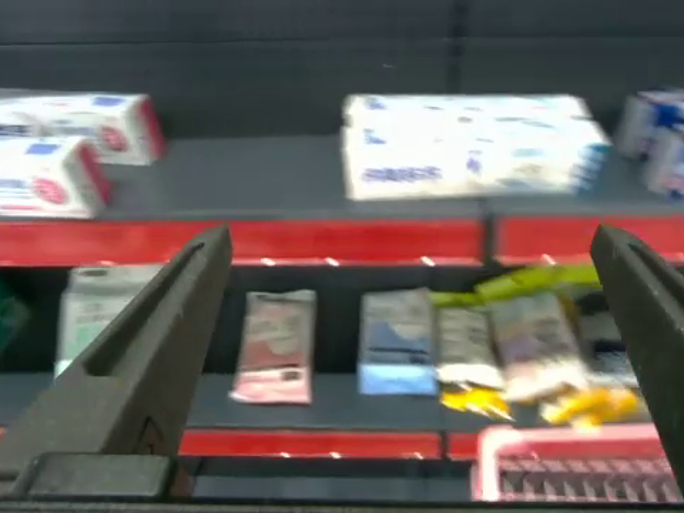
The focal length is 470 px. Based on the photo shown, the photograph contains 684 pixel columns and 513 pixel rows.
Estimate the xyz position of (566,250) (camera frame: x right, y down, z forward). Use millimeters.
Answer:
(193, -5, 394)

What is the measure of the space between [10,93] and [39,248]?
0.579 feet

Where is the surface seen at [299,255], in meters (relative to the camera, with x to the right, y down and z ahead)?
(-0.038, 0.000, 0.420)

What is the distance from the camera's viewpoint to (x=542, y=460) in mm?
458

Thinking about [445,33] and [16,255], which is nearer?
[16,255]

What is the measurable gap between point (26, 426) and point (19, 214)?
1.453 ft

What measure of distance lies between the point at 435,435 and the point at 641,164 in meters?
0.46

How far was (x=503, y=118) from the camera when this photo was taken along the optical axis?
1.343 ft

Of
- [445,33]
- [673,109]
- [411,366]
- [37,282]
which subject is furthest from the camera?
[37,282]

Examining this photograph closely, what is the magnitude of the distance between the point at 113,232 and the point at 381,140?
25.1 centimetres

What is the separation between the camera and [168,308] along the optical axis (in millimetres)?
97

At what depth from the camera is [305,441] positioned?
71.6 centimetres

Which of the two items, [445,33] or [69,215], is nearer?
[69,215]

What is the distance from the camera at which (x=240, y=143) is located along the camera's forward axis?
1.700ft

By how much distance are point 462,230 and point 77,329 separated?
2.136ft

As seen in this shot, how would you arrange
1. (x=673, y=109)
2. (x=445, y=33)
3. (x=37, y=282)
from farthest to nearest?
(x=37, y=282), (x=445, y=33), (x=673, y=109)

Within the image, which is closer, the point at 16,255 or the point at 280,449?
the point at 16,255

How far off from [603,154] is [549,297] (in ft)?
1.18

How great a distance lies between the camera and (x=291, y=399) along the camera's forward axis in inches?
28.45

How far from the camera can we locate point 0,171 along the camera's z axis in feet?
1.34

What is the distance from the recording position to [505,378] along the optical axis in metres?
0.70

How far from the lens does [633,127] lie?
0.44 m

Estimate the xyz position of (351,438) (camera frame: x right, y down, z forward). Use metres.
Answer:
(0.013, 0.273, 0.704)
